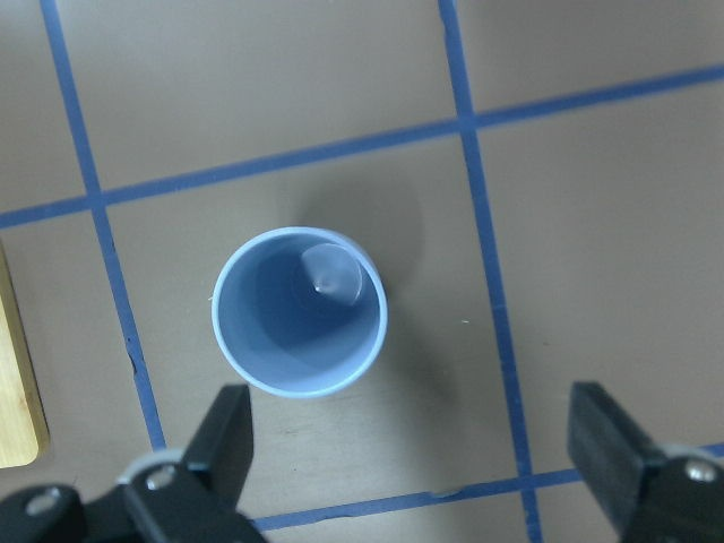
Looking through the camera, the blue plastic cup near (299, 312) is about 33 cm away.
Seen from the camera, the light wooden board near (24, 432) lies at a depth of 35 cm.
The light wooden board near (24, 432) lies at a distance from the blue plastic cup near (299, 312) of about 21 cm.
